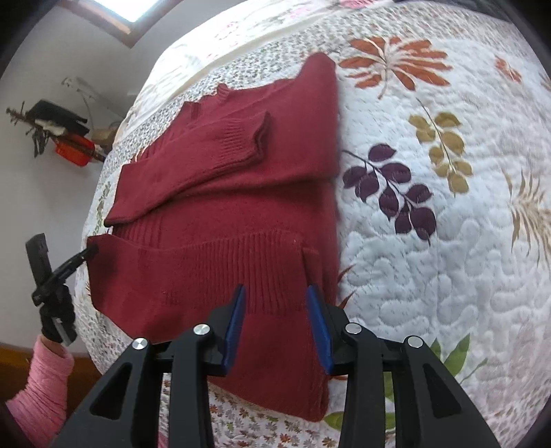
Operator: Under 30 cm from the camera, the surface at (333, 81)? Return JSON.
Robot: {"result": true}
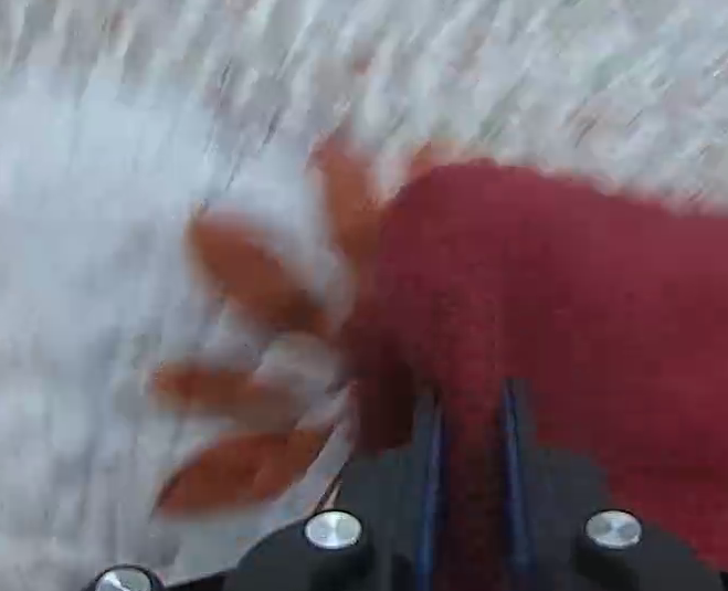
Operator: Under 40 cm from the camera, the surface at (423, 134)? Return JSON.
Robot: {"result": true}
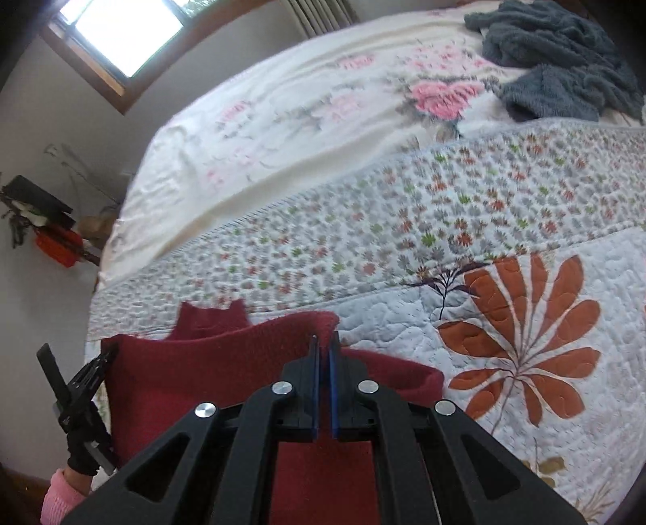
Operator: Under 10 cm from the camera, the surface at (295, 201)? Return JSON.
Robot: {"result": false}
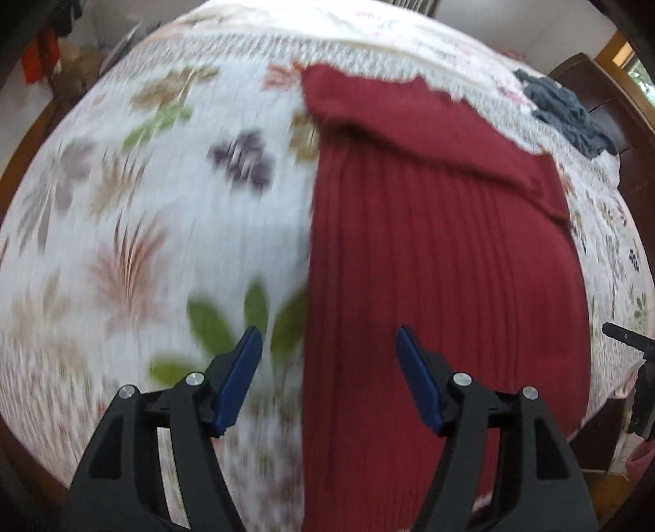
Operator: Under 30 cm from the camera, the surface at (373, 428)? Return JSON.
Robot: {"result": true}
